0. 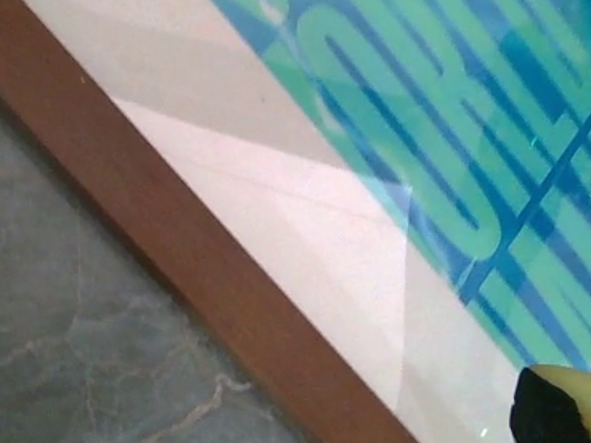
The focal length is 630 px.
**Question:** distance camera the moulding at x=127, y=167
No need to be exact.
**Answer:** By my estimate, the moulding at x=127, y=167 is 17 cm from the camera.

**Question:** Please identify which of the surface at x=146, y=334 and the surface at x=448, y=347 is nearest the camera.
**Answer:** When the surface at x=146, y=334 and the surface at x=448, y=347 are compared by distance to the camera, the closer is the surface at x=146, y=334.

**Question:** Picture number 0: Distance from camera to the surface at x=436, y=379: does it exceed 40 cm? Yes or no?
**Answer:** No.

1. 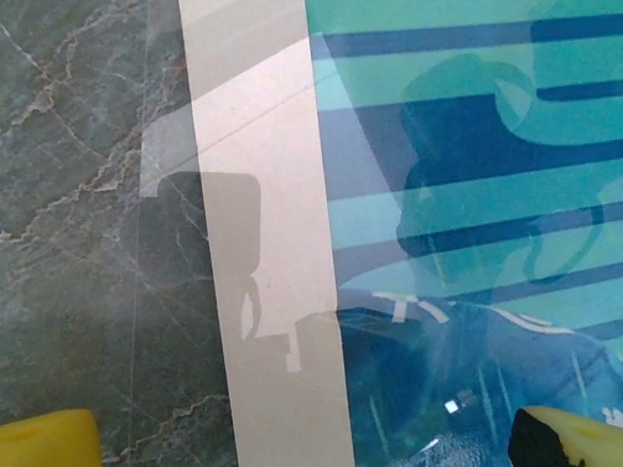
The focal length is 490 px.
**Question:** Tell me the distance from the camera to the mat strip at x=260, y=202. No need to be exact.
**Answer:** The estimated depth of the mat strip at x=260, y=202 from the camera is 10 cm.

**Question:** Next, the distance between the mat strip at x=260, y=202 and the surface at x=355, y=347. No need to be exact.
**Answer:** distance from the mat strip at x=260, y=202 to the surface at x=355, y=347 is roughly 4 cm

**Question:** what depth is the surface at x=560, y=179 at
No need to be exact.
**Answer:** Measured from the camera, the surface at x=560, y=179 is 12 cm away.

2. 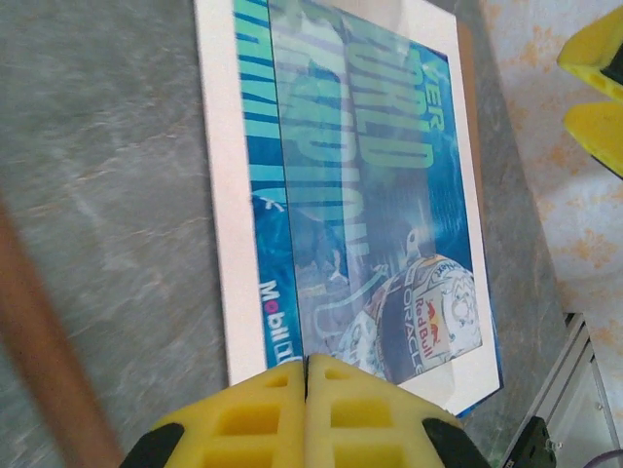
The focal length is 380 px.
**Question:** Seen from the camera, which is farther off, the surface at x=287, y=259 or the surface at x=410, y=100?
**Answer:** Of the surface at x=287, y=259 and the surface at x=410, y=100, the one farther from the camera is the surface at x=410, y=100.

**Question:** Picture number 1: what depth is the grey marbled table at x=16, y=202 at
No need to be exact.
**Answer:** By my estimate, the grey marbled table at x=16, y=202 is 9 cm from the camera.

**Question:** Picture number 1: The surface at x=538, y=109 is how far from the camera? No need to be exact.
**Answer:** From the lens, the surface at x=538, y=109 is about 11 cm away.

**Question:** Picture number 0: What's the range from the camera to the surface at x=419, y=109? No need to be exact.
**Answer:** Measured from the camera, the surface at x=419, y=109 is 23 cm away.

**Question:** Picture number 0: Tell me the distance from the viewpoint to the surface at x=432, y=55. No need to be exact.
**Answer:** The image puts the surface at x=432, y=55 at a depth of 23 cm.

